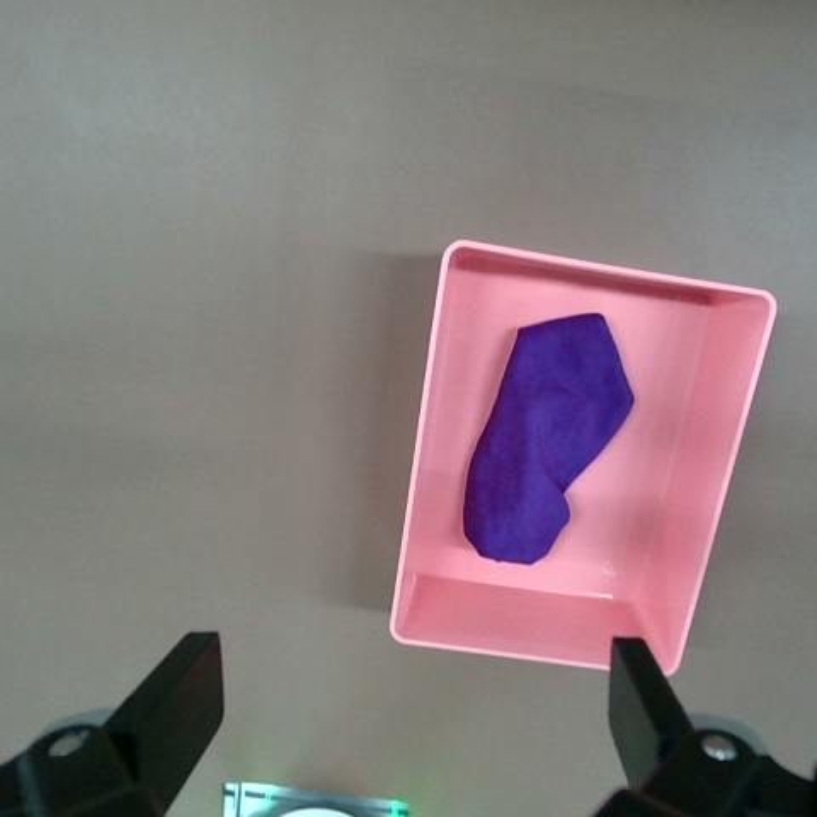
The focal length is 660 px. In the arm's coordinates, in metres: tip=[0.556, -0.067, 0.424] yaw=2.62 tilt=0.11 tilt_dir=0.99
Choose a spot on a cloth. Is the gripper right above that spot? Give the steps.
Cloth: at (543, 438)
Where the gripper would land: (452, 372)
Offset right in the image ≈ 0.078 m
Offset up in the image ≈ -0.054 m
Image right, in the arm's axes = (cos(yaw), sin(yaw)) = (cos(2.62), sin(2.62)) = (-0.867, 0.498)
Image up, in the arm's axes = (-sin(yaw), cos(yaw)) = (-0.498, -0.867)
Move = offset right · image right + offset up · image up = 0.078 · (-0.867, 0.498) + (-0.054) · (-0.498, -0.867) = (-0.041, 0.086) m
Target = tip + move = (0.556, -0.067) + (-0.041, 0.086) = (0.515, 0.019) m
Length of the move = √((-0.041)² + 0.086²) = 0.095 m
Lined up (within 0.02 m)? 0.095 ≥ 0.02, so no
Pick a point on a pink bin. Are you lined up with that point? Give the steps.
Pink bin: at (530, 634)
Where the gripper would land: (452, 372)
Offset right in the image ≈ 0.064 m
Offset up in the image ≈ -0.218 m
Image right, in the arm's axes = (cos(yaw), sin(yaw)) = (cos(2.62), sin(2.62)) = (-0.867, 0.498)
Image up, in the arm's axes = (-sin(yaw), cos(yaw)) = (-0.498, -0.867)
Move = offset right · image right + offset up · image up = 0.064 · (-0.867, 0.498) + (-0.218) · (-0.498, -0.867) = (0.053, 0.221) m
Target = tip + move = (0.556, -0.067) + (0.053, 0.221) = (0.609, 0.154) m
Length of the move = √(0.053² + 0.221²) = 0.227 m
Lined up (within 0.02 m)? 0.227 ≥ 0.02, so no
